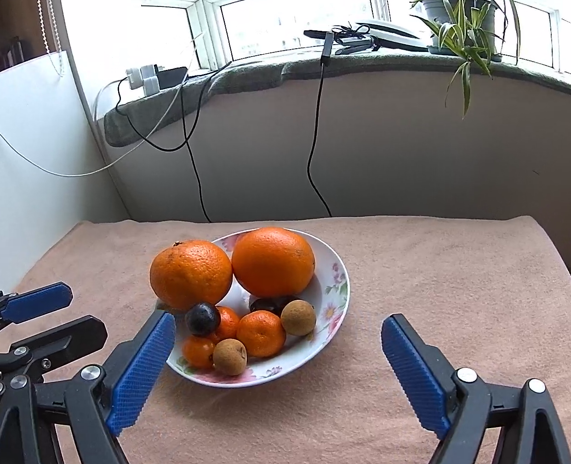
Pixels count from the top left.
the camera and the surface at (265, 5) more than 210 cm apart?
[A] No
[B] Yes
A
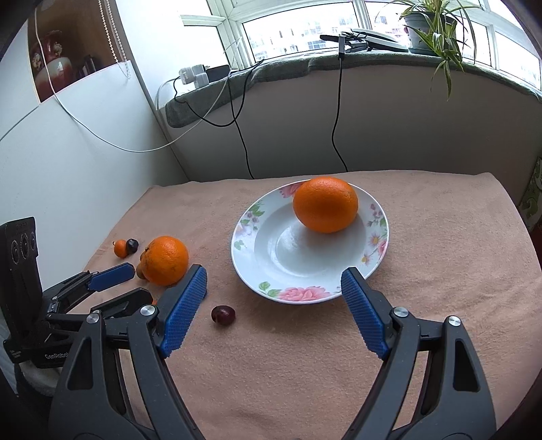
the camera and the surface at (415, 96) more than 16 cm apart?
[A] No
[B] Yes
B
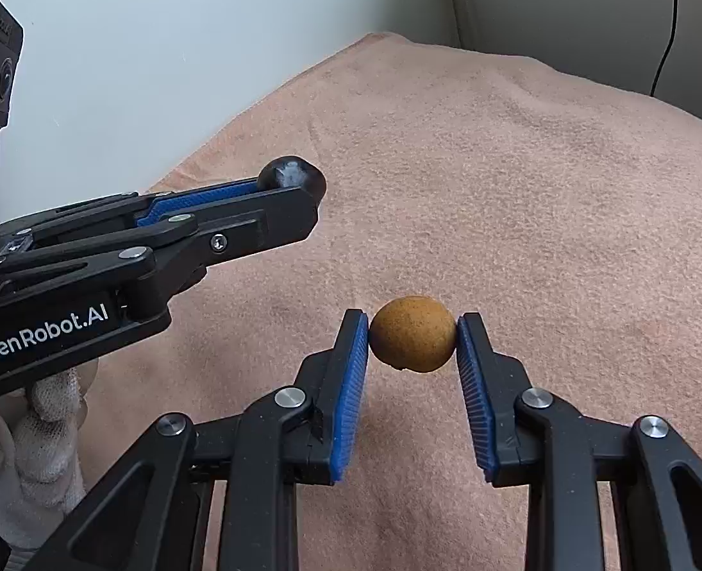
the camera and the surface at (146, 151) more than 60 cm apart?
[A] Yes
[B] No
B
